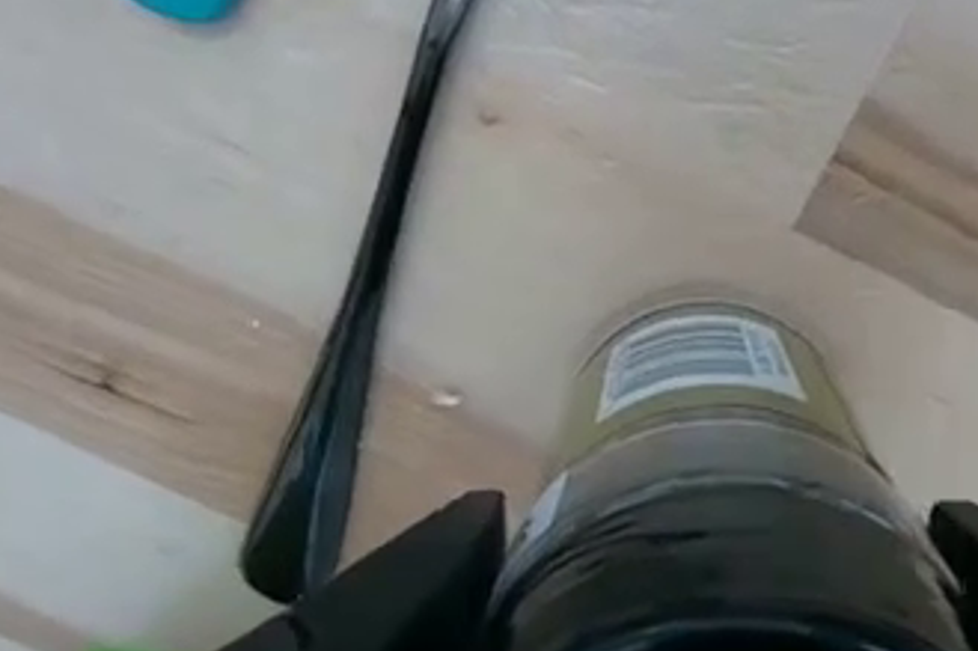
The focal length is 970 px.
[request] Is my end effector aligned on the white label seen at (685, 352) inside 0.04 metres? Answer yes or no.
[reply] yes
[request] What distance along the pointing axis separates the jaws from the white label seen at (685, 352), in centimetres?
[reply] about 1.9 centimetres
